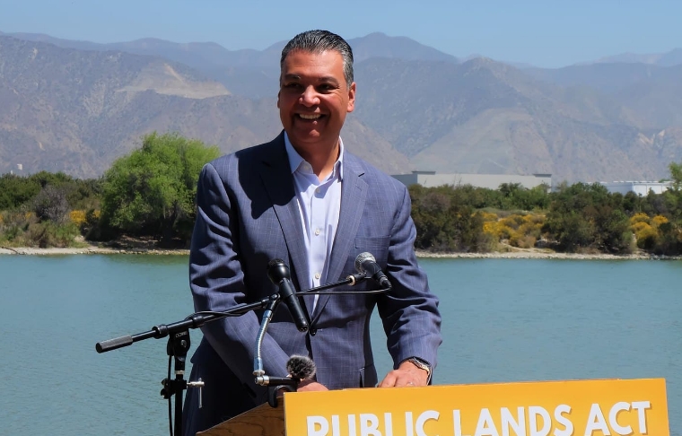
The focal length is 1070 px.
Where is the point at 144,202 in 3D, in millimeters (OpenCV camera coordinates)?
(-8856, -706, 48281)

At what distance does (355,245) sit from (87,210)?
49.3 meters

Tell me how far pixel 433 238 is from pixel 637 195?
1800 cm

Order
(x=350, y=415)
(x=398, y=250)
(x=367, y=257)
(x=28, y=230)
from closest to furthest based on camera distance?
(x=350, y=415), (x=367, y=257), (x=398, y=250), (x=28, y=230)

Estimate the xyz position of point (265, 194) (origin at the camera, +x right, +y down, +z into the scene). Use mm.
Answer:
(-222, -70, 3143)

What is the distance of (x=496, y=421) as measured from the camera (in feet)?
7.39

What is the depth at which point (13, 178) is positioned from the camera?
61969 millimetres

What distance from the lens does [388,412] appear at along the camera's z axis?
2197 mm

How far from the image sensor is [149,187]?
158 ft

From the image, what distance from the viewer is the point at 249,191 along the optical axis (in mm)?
3141

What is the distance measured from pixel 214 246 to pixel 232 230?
108 mm

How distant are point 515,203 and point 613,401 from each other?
224ft

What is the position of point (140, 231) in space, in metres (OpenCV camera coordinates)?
(-9.30, 0.60, 49.78)

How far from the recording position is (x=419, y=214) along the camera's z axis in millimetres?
50156

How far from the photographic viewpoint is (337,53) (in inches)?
121

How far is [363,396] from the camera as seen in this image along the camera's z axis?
2.19 meters

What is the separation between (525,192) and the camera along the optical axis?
72.1 m

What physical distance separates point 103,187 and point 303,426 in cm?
5117

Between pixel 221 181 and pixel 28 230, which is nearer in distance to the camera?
pixel 221 181

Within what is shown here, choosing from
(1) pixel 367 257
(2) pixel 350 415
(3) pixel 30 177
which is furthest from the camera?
(3) pixel 30 177

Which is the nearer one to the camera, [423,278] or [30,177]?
[423,278]

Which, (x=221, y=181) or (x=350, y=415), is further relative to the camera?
(x=221, y=181)

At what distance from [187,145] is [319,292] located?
163 ft
